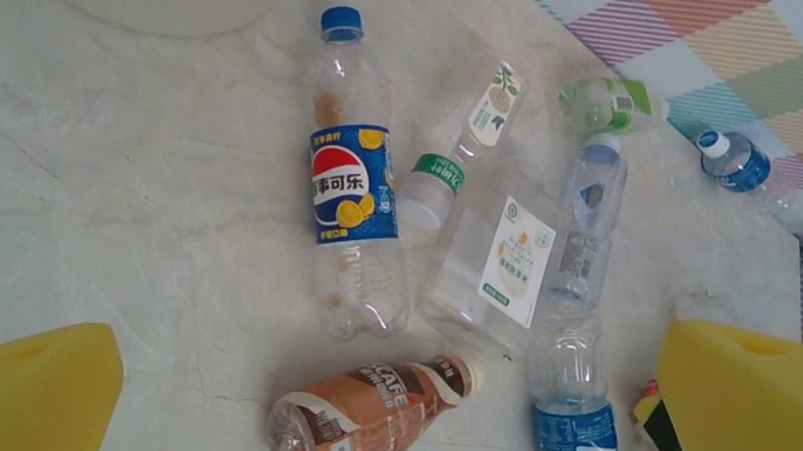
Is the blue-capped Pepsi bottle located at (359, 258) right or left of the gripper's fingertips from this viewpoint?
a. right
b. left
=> b.
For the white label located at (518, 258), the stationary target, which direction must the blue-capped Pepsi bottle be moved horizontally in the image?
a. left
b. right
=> b.
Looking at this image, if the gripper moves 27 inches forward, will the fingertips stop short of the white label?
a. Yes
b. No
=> b.
